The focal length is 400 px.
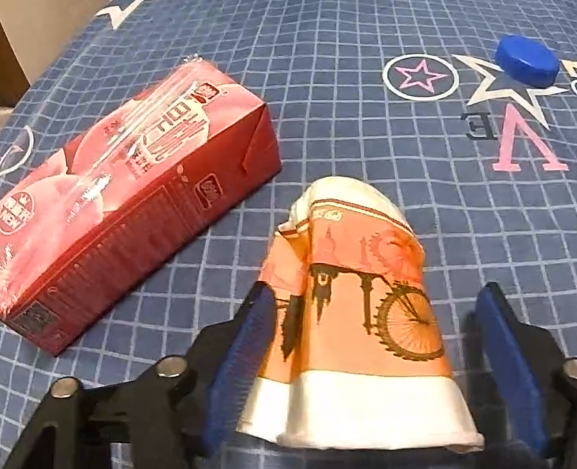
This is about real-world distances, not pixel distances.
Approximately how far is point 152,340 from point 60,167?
7.6 cm

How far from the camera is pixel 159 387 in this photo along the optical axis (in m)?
0.08

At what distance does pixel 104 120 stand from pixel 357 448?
15.0 centimetres

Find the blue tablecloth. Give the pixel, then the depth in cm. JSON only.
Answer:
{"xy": [350, 8], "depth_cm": 24.3}

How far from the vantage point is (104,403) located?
0.255 feet

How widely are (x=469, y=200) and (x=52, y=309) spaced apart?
166 millimetres

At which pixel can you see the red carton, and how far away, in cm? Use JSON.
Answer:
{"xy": [125, 194], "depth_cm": 12.7}

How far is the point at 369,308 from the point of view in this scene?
0.336 feet

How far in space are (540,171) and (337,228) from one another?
0.335 feet

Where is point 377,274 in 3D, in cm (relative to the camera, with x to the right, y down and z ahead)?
(2.5, 1.1, 10.9)

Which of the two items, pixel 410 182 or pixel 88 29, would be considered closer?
pixel 410 182

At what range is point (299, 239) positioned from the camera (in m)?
0.13

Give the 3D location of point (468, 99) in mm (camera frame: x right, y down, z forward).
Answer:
(89, -68, 176)

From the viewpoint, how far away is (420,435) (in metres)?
0.08

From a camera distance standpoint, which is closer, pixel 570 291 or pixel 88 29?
pixel 570 291

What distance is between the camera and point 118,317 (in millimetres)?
145

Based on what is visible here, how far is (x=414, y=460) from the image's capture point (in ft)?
0.33

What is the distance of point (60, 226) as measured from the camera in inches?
4.93

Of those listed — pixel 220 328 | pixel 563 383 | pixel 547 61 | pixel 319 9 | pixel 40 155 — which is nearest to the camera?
pixel 563 383
